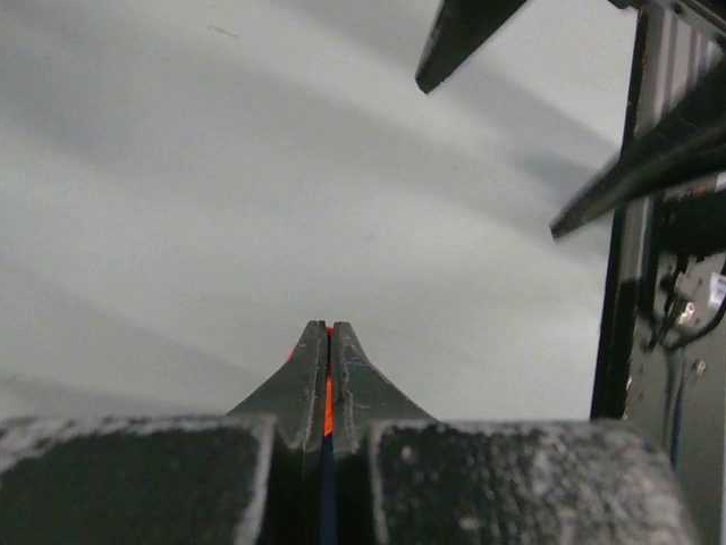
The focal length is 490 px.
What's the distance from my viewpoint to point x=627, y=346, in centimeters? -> I'd say 45.7 centimeters.
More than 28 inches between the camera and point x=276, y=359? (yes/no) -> No
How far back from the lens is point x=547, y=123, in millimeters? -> 480 millimeters.
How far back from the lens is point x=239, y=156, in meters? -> That's 0.356 meters.
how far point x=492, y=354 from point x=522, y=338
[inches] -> Estimated: 1.3 inches.
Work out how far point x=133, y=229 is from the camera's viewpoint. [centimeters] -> Somewhere near 31.7 centimeters.
